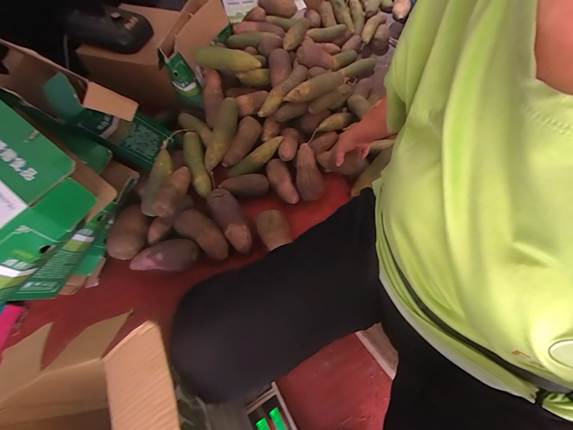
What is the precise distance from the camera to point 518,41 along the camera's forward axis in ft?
0.492

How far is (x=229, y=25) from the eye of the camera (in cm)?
102.1

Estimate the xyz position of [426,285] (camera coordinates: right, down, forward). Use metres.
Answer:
(0.141, 0.071, 0.261)

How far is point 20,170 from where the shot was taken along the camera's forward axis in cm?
42.3

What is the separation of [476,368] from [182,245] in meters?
0.627

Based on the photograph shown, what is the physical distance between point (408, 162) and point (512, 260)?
0.377 feet

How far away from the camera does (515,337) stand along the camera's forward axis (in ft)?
0.624

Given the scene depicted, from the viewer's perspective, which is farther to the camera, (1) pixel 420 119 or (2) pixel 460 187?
(1) pixel 420 119

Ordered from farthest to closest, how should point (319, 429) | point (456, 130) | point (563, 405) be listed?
point (319, 429) > point (563, 405) > point (456, 130)

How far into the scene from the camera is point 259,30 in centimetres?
96.5

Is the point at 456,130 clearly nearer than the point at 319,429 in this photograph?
Yes

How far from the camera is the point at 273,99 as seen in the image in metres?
0.781

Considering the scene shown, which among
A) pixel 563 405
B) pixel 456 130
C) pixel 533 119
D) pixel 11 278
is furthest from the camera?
pixel 11 278

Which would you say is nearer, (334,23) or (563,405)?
(563,405)

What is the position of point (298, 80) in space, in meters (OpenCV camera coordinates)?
(0.038, -0.421, 0.807)

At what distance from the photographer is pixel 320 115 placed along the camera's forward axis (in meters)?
0.860

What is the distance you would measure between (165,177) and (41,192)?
0.327 m

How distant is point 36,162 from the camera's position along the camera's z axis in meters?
0.428

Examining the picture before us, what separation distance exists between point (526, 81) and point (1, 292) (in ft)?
2.306

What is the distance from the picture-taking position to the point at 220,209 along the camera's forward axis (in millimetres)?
726

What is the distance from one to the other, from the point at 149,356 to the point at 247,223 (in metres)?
0.493

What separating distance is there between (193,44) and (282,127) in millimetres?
423

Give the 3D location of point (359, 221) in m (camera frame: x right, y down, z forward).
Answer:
(0.102, 0.009, 0.362)
